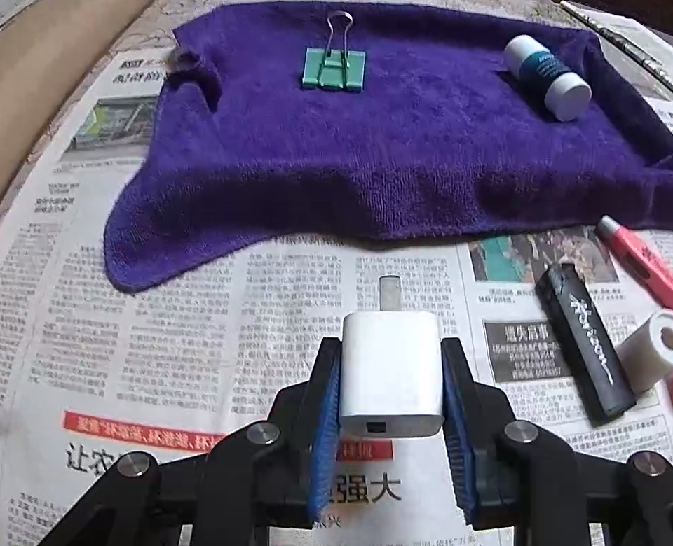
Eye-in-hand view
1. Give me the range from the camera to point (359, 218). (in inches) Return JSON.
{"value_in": 7.5}
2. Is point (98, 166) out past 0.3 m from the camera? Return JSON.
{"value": false}
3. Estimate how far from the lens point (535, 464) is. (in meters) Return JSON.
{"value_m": 0.064}
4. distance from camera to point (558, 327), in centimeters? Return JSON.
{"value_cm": 18.1}
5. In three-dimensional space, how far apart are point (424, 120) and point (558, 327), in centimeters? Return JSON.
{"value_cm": 15.2}
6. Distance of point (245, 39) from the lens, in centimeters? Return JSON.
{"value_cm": 28.7}
